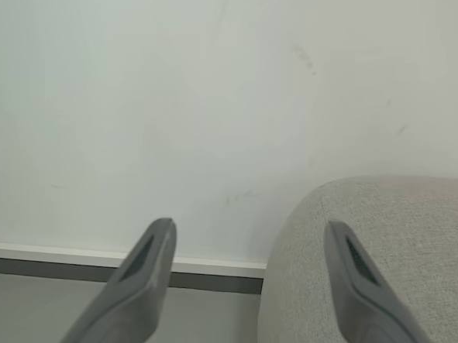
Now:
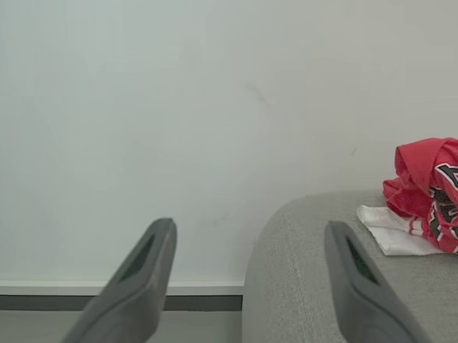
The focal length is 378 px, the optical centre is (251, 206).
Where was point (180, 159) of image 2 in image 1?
[208, 124]
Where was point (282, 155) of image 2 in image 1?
[325, 127]
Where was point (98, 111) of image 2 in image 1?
[118, 61]
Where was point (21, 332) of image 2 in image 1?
[23, 300]
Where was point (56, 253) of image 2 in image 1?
[64, 219]
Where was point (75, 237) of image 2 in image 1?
[86, 203]
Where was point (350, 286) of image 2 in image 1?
on the gripper
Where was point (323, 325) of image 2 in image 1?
out of view
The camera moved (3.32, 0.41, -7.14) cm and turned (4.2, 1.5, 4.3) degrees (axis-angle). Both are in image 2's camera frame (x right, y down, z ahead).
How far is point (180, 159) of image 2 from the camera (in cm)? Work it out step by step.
Same point in image 1: (208, 124)
Lens distortion: small
Corrected for the turn = (208, 124) rotated by (-4.2, -1.5, -4.3) degrees = (194, 156)
Parallax in x = 194 - 180 = 14 px
Pixels from centre = 194 - 251 = -57 px
Depth = (focal length * move right - pixels from centre * move ahead) / parallax = (378 * 3.32 - (-57) * (-7.14)) / 14 = (1254.96 - 406.98) / 14 = 847.98 / 14 = 60.6 cm
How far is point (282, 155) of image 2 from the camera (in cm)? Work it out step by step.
Same point in image 1: (325, 127)
Lens distortion: small
Corrected for the turn = (325, 127) rotated by (-4.2, -1.5, -4.3) degrees = (309, 151)
Parallax in x = 309 - 282 = 27 px
Pixels from centre = 309 - 251 = 58 px
Depth = (focal length * move right - pixels from centre * move ahead) / parallax = (378 * 3.32 - 58 * (-7.14)) / 27 = (1254.96 - (-414.12)) / 27 = 1669.08 / 27 = 61.8 cm
